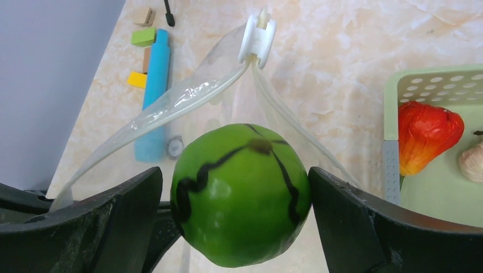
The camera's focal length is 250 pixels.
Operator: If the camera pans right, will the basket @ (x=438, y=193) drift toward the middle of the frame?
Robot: yes
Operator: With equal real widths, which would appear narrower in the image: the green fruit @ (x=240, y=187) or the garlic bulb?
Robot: the garlic bulb
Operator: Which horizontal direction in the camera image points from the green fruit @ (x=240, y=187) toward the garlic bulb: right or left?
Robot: right
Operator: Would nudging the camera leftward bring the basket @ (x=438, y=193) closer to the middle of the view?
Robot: no
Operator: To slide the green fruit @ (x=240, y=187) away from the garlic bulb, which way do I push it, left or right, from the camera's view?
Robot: left
